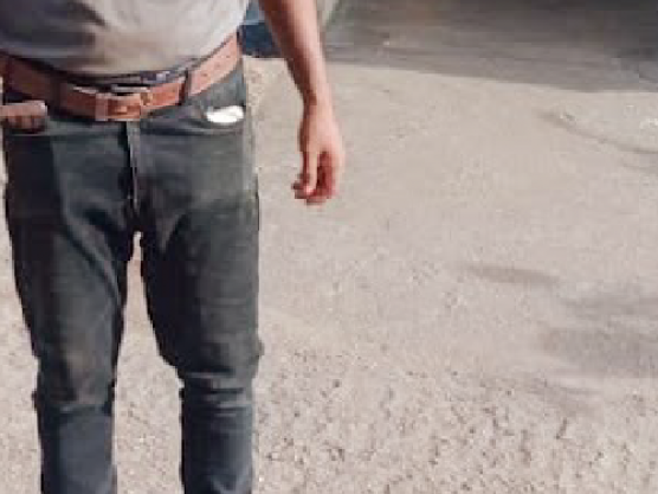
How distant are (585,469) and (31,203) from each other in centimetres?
159

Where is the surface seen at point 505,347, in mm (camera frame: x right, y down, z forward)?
(468, 266, 4253)

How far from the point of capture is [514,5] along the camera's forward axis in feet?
26.4

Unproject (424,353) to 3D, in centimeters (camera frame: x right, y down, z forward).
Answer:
(25, 28, 419)

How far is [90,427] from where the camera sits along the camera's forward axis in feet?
9.44

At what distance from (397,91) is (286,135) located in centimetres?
76

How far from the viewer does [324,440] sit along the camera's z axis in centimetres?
373

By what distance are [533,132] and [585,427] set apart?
232 centimetres

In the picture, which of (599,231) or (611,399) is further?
(599,231)

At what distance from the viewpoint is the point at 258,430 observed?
148 inches

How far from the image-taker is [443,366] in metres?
4.13

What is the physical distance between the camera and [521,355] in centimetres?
421

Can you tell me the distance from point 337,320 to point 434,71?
259 centimetres

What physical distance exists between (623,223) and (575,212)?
163 mm

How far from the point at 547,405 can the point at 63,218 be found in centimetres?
169

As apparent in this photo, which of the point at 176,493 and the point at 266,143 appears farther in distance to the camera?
the point at 266,143

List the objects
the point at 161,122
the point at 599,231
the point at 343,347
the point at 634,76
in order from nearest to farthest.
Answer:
the point at 161,122 → the point at 343,347 → the point at 599,231 → the point at 634,76

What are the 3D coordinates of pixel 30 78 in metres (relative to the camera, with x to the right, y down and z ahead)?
(-0.49, -0.28, 2.59)

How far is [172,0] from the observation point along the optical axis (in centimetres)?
255

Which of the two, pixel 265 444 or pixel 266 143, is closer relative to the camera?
pixel 265 444

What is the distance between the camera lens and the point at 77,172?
103 inches

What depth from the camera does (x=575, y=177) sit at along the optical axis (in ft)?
18.1

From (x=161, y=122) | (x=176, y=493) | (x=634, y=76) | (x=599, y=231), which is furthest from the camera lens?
(x=634, y=76)
